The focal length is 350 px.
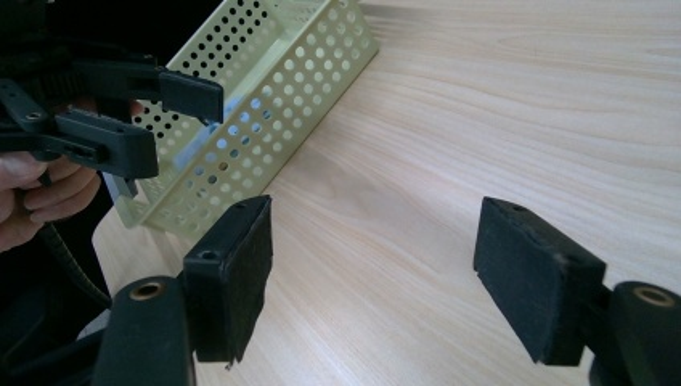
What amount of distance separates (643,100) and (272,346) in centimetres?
29.3

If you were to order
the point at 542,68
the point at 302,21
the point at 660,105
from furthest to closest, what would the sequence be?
the point at 302,21, the point at 542,68, the point at 660,105

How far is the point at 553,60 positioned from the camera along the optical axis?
25.4 centimetres

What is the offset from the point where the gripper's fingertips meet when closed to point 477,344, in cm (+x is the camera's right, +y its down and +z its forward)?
(6.7, 7.8, 8.0)

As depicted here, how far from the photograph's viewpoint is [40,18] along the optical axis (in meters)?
0.19

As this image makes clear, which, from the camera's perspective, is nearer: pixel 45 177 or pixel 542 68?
pixel 45 177

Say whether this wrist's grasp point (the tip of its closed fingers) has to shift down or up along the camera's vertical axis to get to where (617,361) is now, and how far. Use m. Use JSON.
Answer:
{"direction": "down", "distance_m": 0.022}

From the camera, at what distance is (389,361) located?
212 millimetres

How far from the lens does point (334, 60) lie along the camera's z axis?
0.33m

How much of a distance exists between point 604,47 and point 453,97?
0.338ft

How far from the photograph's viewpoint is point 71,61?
197 millimetres

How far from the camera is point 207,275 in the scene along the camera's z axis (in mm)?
66

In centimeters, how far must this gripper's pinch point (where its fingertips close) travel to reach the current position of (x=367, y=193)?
17.1

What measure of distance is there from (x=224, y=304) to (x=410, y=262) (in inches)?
7.24

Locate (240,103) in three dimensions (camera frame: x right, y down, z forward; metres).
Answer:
(-0.082, -0.073, 0.287)

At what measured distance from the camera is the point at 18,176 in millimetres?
166

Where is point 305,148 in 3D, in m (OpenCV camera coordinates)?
(-0.034, -0.044, 0.347)

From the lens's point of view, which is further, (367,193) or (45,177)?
(367,193)

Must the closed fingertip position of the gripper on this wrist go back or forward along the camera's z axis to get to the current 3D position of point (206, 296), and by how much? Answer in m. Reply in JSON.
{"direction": "back", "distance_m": 0.046}

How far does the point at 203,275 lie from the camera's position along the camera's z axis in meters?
0.07

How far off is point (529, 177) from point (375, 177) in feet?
0.37

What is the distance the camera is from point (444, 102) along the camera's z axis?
0.943 ft

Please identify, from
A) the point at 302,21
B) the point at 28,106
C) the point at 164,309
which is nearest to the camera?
the point at 164,309

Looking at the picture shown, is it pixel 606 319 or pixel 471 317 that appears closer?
pixel 606 319

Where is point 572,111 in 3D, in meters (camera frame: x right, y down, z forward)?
(0.153, -0.053, 0.228)

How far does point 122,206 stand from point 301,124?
17.8cm

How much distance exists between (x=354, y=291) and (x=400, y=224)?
0.06 metres
